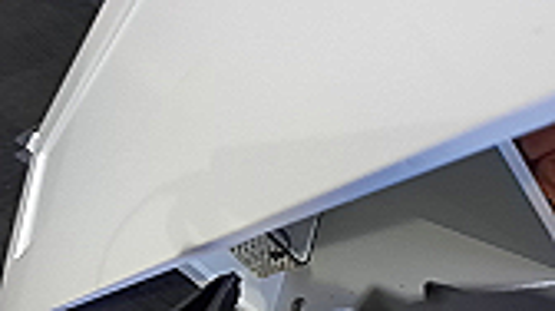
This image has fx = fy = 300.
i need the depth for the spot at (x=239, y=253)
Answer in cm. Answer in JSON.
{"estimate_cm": 87.8}
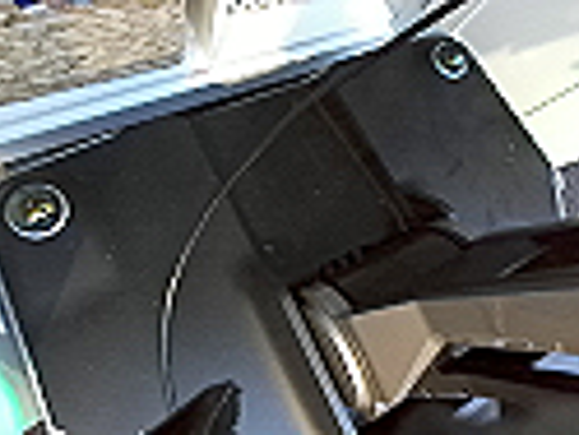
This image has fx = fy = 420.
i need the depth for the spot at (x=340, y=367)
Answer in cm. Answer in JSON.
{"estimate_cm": 35.1}
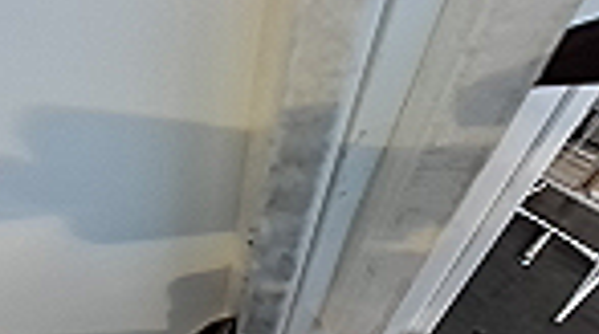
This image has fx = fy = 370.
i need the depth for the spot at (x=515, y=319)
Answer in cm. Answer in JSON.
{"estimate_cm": 138.9}
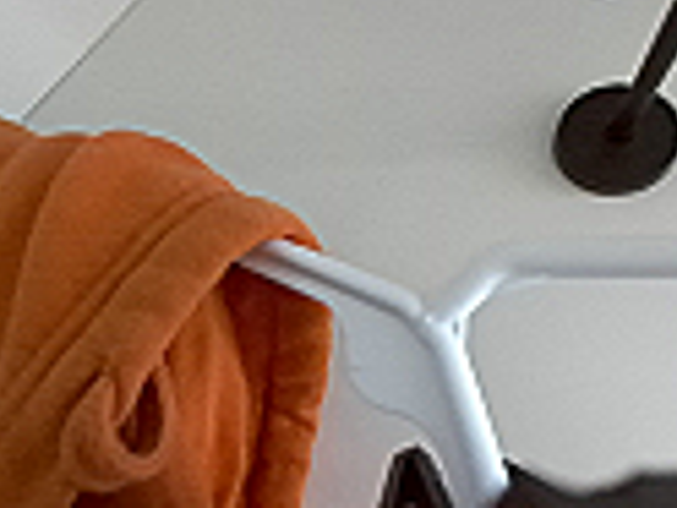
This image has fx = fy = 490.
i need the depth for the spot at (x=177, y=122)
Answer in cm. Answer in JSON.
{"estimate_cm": 26.4}
